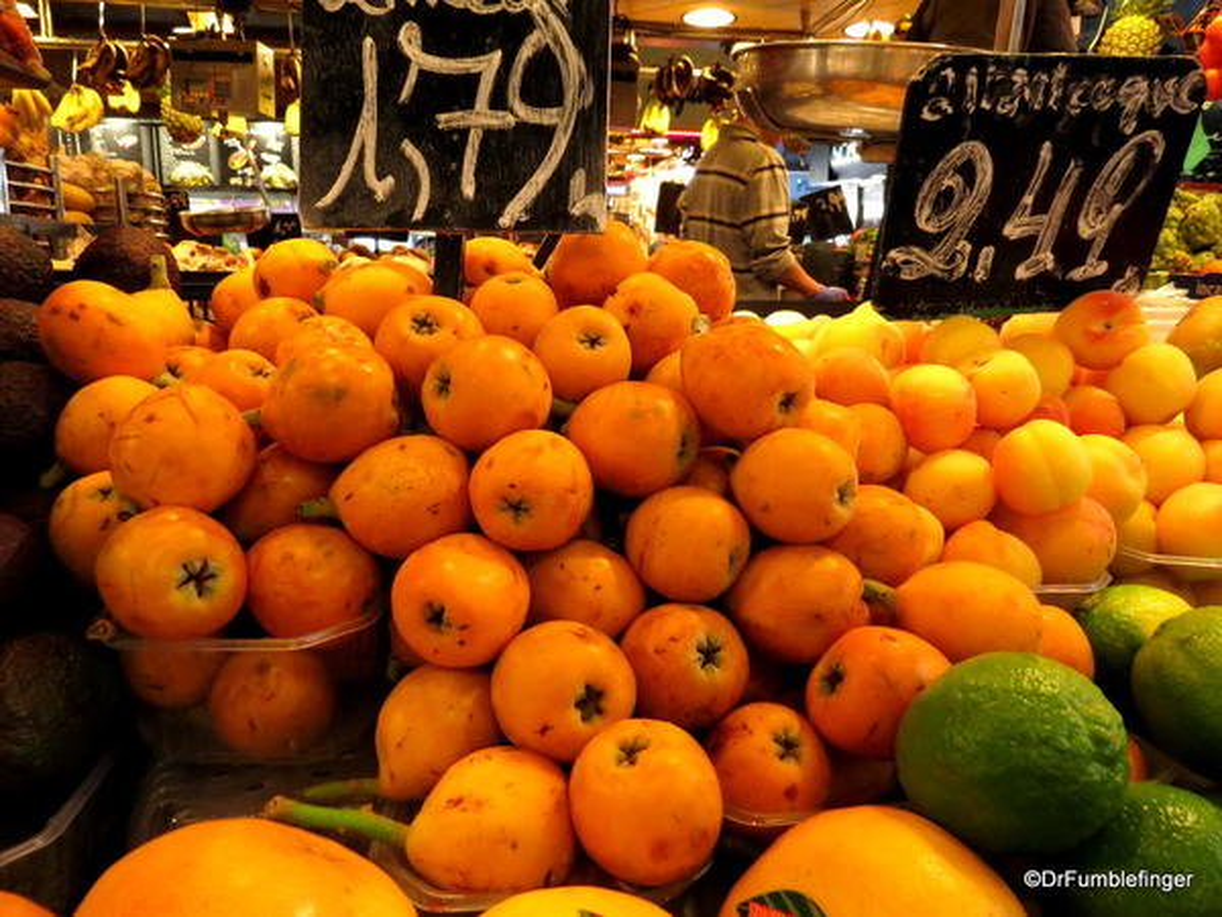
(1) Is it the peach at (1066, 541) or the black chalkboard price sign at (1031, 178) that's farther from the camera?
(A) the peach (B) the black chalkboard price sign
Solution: (B) the black chalkboard price sign
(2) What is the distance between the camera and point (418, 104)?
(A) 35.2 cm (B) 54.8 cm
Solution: (B) 54.8 cm
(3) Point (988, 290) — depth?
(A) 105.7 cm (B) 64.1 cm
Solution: (B) 64.1 cm
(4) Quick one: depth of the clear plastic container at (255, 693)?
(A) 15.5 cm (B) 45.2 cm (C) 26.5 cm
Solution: (B) 45.2 cm
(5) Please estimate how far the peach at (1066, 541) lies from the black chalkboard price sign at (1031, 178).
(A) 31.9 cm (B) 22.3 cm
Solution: (B) 22.3 cm
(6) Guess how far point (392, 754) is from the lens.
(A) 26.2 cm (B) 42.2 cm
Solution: (B) 42.2 cm
